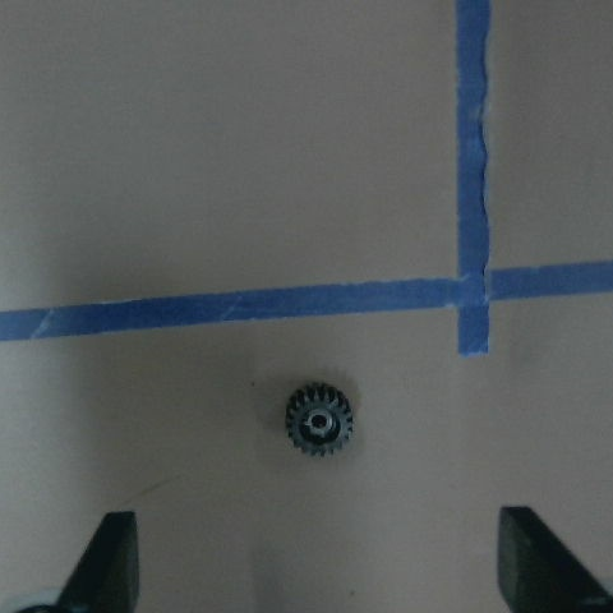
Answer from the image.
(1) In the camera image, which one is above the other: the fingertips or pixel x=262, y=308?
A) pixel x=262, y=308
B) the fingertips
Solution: A) pixel x=262, y=308
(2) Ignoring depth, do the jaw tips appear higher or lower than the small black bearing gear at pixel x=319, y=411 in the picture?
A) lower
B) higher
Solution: A) lower
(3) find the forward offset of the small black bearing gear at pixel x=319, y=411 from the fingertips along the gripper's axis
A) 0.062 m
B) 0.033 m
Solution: B) 0.033 m
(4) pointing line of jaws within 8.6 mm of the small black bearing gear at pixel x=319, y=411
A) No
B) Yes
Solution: A) No
